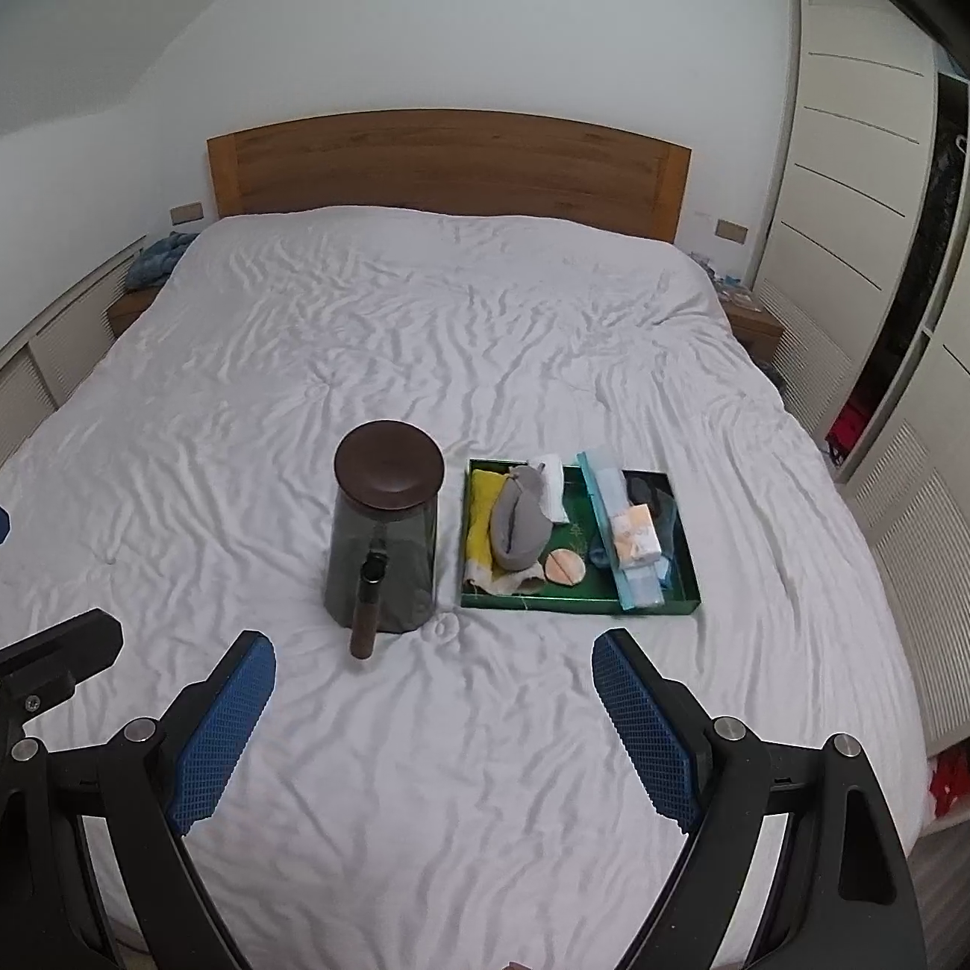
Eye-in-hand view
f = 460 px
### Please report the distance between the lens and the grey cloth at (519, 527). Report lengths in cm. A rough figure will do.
59cm.

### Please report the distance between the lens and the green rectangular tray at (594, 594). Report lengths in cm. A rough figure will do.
56cm.

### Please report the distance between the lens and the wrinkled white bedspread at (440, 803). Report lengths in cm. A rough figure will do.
40cm.

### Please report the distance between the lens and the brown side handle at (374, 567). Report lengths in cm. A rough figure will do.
43cm.

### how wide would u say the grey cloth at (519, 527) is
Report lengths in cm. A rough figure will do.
Looks like 8cm.

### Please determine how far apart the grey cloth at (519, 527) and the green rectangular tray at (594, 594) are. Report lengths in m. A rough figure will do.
The distance is about 0.13m.

